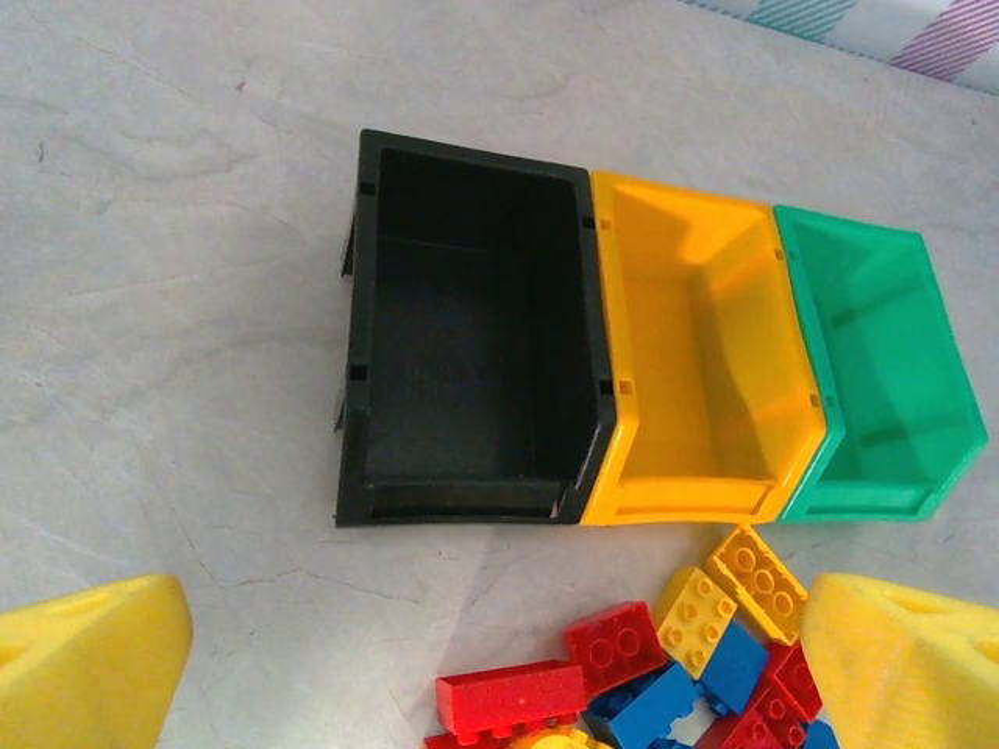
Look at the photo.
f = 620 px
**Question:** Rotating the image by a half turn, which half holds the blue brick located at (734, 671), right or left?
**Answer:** left

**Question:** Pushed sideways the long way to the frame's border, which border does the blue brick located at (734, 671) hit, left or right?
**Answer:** left

